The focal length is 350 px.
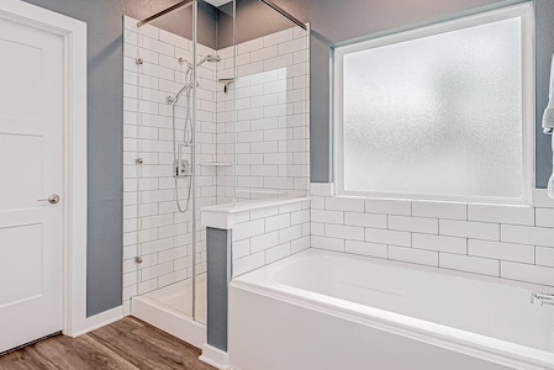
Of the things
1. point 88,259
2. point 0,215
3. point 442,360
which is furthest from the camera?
point 88,259

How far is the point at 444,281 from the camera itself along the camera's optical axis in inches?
86.6

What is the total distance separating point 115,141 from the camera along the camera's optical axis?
8.40ft

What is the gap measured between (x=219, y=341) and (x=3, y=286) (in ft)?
4.51

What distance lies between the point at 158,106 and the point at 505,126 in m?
2.41

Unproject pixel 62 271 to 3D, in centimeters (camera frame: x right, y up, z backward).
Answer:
(-150, -60, -236)

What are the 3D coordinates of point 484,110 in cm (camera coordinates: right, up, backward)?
(129, 47, -222)

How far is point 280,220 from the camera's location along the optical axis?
249 centimetres

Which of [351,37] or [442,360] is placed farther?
[351,37]

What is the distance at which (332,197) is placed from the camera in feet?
8.91

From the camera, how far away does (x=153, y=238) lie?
277 centimetres

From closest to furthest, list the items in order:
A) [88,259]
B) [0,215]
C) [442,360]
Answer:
[442,360] → [0,215] → [88,259]

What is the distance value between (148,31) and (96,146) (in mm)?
1017

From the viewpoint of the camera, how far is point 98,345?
2253 mm

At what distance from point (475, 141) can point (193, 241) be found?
1.97 metres

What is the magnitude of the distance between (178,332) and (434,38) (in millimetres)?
2657

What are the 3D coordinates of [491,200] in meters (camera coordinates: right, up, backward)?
(1.31, -0.09, -2.22)

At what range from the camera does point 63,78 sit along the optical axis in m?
2.26

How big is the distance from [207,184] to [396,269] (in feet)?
4.54

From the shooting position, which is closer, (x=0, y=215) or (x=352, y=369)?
(x=352, y=369)

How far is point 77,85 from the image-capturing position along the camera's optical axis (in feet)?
7.45

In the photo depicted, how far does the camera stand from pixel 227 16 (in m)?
2.40

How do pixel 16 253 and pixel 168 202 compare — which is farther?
pixel 168 202
